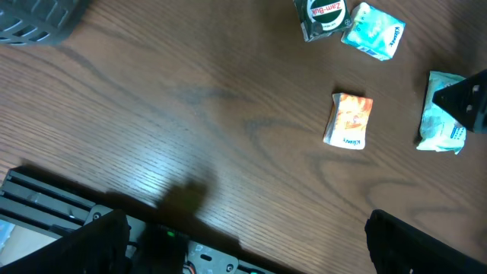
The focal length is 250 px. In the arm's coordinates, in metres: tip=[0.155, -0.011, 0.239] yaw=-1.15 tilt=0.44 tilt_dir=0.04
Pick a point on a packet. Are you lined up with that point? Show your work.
Packet: at (442, 132)
Spot straight below the gripper: (213, 152)
Error right in the image ≈ 0.345 m
Error up in the image ≈ 0.031 m
Image right, in the arm's axes = (cos(yaw), sin(yaw)) = (cos(-1.15), sin(-1.15)) = (0.408, -0.913)
Image up, in the arm's axes = (-sin(yaw), cos(yaw)) = (0.913, 0.408)
Move = error right * image right + error up * image up = 0.345 * (0.408, -0.913) + 0.031 * (0.913, 0.408) = (0.169, -0.302) m
Target = tip + move = (0.155, -0.011) + (0.169, -0.302) = (0.324, -0.313) m
Length of the move = sqrt(0.169^2 + (-0.302)^2) = 0.346 m
Lined up (within 0.02 m)? 0.346 >= 0.02, so no
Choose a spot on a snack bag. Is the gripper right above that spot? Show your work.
Snack bag: at (352, 107)
Spot straight below the gripper: (213, 152)
Error right in the image ≈ 0.187 m
Error up in the image ≈ 0.063 m
Image right, in the arm's axes = (cos(yaw), sin(yaw)) = (cos(-1.15), sin(-1.15)) = (0.408, -0.913)
Image up, in the arm's axes = (-sin(yaw), cos(yaw)) = (0.913, 0.408)
Move = error right * image right + error up * image up = 0.187 * (0.408, -0.913) + 0.063 * (0.913, 0.408) = (0.134, -0.145) m
Target = tip + move = (0.155, -0.011) + (0.134, -0.145) = (0.289, -0.156) m
Length of the move = sqrt(0.134^2 + (-0.145)^2) = 0.197 m
Lined up (within 0.02 m)? 0.197 >= 0.02, so no
